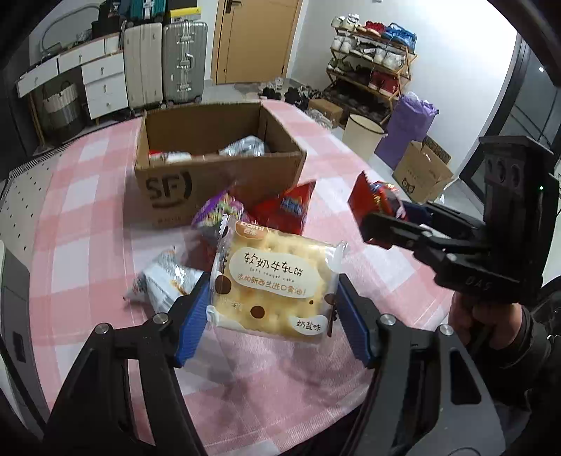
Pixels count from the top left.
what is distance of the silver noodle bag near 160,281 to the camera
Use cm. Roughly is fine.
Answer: 20 centimetres
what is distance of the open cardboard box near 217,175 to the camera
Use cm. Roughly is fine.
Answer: 29 centimetres
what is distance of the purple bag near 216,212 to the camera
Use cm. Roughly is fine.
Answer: 24 centimetres
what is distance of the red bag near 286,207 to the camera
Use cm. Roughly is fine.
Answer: 32 centimetres
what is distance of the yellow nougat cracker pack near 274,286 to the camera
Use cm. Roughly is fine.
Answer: 11 centimetres
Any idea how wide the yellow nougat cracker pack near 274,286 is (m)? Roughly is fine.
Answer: 0.07 metres
